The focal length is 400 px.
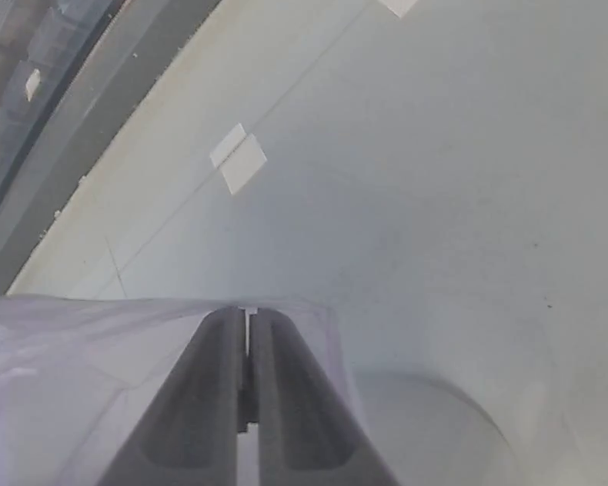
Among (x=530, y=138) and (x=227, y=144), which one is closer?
(x=530, y=138)

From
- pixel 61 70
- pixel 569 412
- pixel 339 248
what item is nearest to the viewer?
pixel 569 412

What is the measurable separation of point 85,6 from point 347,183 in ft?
1.265

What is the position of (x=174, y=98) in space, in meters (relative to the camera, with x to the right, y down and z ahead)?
(-0.144, -0.156, 0.411)

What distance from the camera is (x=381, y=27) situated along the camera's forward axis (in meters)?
0.284

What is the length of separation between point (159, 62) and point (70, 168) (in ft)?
0.670

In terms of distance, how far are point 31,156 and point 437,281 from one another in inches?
22.50

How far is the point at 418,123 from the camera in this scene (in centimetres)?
27.2

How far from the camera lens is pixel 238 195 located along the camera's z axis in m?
0.356

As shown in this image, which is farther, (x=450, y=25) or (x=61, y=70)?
(x=61, y=70)

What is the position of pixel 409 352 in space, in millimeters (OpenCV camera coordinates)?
(70, 74, 276)

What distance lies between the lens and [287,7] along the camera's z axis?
33.1cm

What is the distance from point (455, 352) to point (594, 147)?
0.492ft

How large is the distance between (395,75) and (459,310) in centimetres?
17.0

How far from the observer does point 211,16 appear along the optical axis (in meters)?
0.385

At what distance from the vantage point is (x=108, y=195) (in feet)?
1.539

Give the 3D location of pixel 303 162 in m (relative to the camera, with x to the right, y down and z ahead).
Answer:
(0.000, -0.064, 0.322)

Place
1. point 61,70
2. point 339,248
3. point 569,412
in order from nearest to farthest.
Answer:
point 569,412 → point 339,248 → point 61,70

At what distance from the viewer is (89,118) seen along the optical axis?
17.13 inches

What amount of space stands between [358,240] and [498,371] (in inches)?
4.99

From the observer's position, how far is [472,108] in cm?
25.2

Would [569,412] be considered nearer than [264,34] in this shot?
Yes

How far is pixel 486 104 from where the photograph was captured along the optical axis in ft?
0.810
